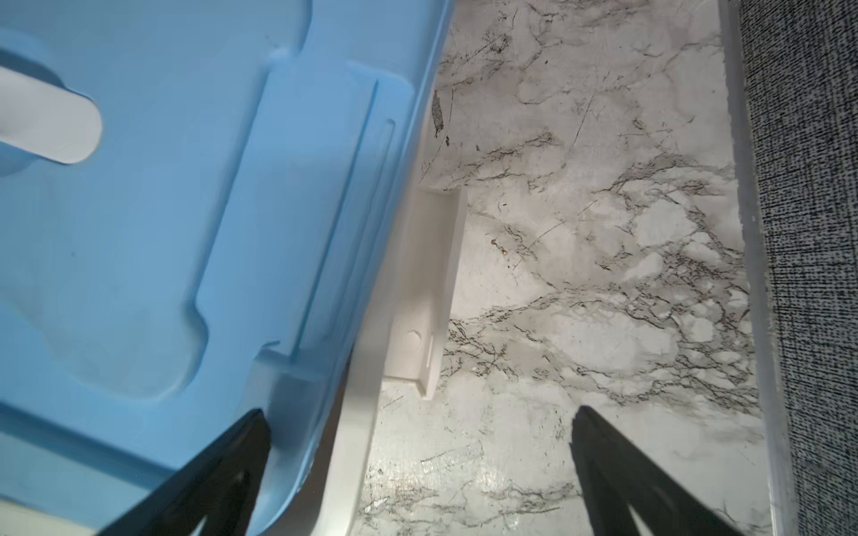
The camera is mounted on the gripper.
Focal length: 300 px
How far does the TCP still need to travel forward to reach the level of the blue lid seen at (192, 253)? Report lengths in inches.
1.7 inches forward.
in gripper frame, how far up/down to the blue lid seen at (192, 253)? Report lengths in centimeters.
For the arm to point straight at the blue lid seen at (192, 253), its up/down shift in the gripper's frame is 3.6 centimeters up.
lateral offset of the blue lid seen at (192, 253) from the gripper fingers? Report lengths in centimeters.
Roughly 8.5 centimeters to the left for the blue lid seen at (192, 253).
